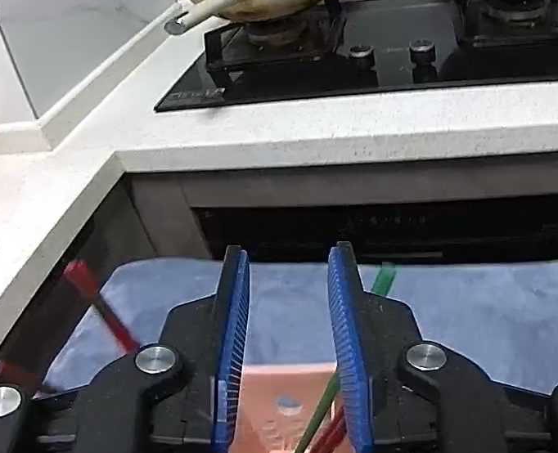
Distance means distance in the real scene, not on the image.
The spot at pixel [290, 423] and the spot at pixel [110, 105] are 71.3 centimeters apart.
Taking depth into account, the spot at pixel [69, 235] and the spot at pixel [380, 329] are 62.0 centimeters apart.
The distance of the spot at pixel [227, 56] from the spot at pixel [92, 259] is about 43.2 centimeters.
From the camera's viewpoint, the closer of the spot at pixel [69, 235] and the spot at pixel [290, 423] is the spot at pixel [290, 423].
